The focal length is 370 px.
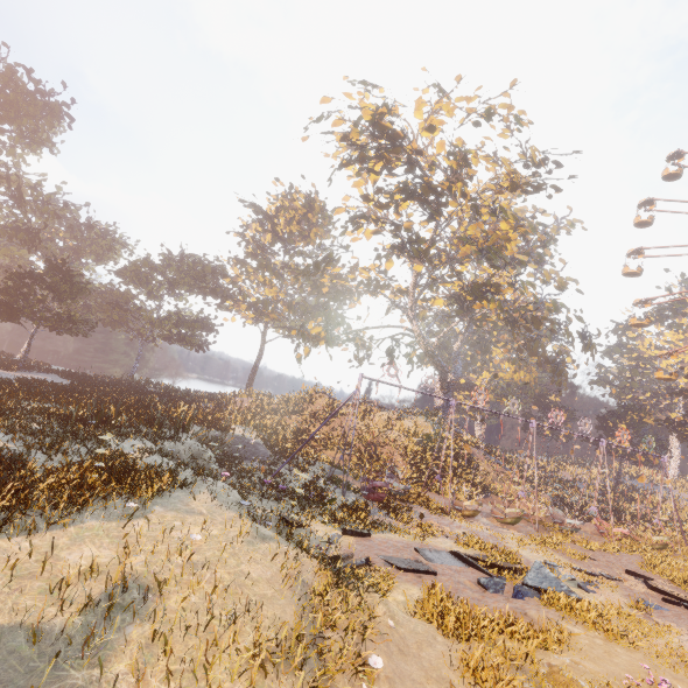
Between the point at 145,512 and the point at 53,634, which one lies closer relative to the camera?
the point at 53,634

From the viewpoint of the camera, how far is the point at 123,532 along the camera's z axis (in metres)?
7.26

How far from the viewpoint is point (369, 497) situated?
18.7 m

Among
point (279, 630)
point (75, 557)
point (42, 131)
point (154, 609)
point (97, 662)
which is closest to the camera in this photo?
point (97, 662)

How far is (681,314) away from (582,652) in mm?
85140

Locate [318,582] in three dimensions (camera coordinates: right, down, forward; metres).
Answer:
(-0.49, 4.55, 7.09)

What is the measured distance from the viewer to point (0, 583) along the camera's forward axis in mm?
5160

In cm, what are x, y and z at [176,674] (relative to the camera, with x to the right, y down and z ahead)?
(-216, 426, 473)

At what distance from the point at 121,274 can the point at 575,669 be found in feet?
170

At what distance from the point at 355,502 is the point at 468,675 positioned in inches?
437

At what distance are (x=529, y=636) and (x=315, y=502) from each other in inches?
347

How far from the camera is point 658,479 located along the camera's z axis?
60.7 metres

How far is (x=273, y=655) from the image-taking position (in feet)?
17.6

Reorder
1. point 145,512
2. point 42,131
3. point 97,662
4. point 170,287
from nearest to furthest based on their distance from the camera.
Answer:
point 97,662, point 145,512, point 42,131, point 170,287

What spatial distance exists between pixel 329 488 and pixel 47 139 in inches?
1738

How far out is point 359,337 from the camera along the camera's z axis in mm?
37683

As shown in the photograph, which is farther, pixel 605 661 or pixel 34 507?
pixel 605 661

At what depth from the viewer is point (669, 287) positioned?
80.5 meters

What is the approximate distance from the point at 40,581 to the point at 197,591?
7.56 ft

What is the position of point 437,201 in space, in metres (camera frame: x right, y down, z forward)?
(6.82, -10.43, 27.51)

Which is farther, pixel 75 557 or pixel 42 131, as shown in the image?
pixel 42 131

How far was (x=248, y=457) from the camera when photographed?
21507mm

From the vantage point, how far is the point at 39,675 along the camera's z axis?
4178 millimetres
